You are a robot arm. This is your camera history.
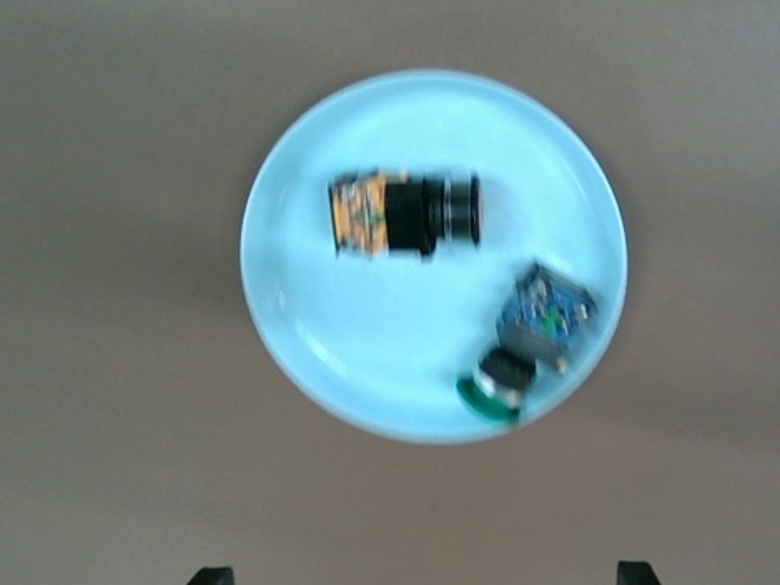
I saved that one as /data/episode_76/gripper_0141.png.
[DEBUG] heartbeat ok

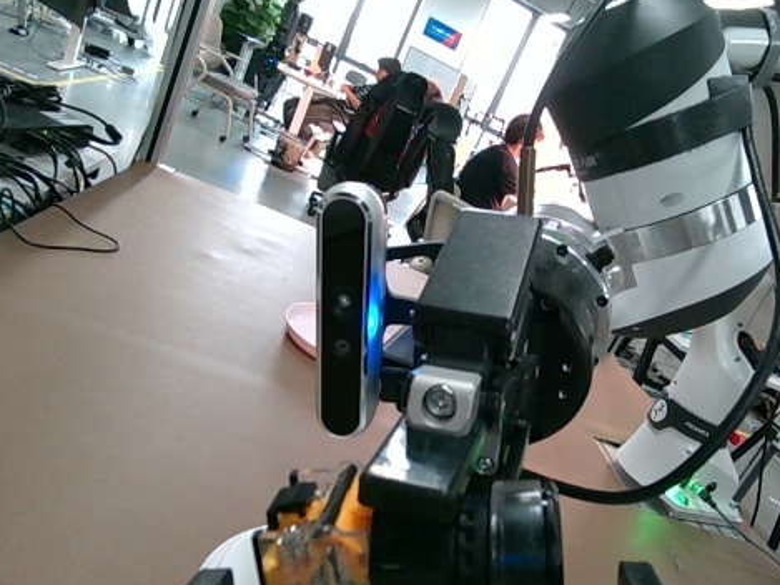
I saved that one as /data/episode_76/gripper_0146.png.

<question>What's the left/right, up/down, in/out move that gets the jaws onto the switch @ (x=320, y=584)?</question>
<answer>31 mm left; 7 mm down; 10 mm forward.</answer>
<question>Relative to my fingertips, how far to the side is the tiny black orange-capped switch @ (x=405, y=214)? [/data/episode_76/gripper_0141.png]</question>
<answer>19 mm left.</answer>
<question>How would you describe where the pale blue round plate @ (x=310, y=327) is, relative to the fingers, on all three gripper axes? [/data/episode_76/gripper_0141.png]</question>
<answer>75 mm left; 49 mm up; 183 mm forward.</answer>
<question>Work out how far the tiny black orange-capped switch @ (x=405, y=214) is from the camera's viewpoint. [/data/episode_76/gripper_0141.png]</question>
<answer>Around 287 mm.</answer>
